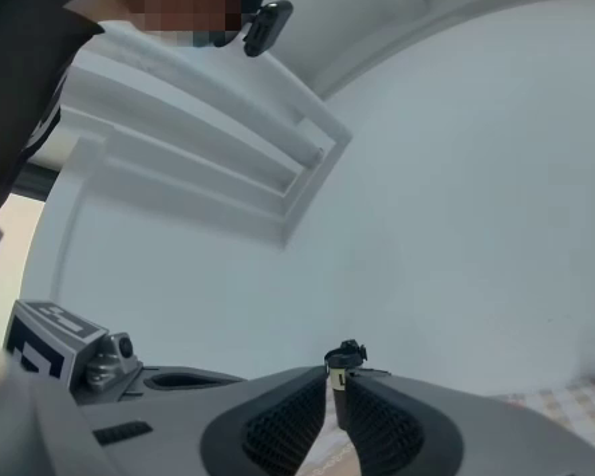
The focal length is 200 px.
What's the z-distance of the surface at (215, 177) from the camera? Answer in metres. 1.029
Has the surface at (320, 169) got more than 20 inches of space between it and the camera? yes
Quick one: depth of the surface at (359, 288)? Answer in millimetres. 706
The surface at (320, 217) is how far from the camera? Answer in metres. 0.980
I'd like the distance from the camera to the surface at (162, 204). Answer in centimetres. 81.2
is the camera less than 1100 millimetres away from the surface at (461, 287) yes
